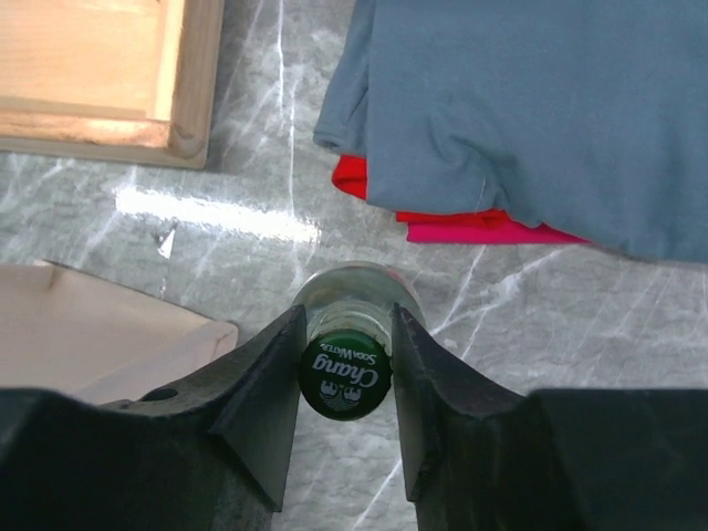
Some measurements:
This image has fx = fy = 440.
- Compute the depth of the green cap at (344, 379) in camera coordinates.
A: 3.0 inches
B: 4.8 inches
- B
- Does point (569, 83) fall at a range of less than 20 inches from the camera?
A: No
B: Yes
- B
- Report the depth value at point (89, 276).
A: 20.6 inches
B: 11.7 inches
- B
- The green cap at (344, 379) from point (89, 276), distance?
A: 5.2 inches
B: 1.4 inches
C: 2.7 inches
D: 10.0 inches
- D
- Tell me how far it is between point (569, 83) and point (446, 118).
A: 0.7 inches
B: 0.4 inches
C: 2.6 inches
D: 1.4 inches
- C
